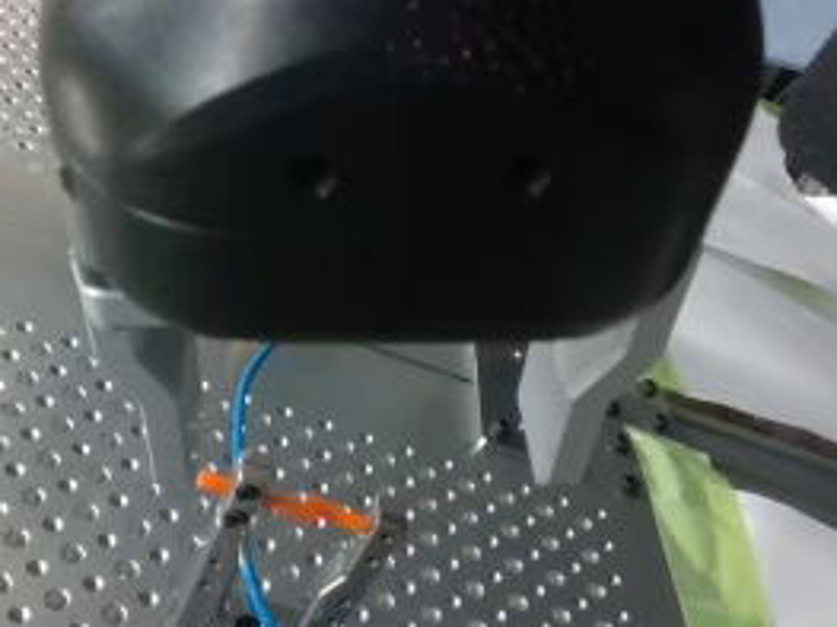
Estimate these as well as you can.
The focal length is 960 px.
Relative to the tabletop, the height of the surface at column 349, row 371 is 0.0 cm.
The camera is 28.3 cm above the tabletop.
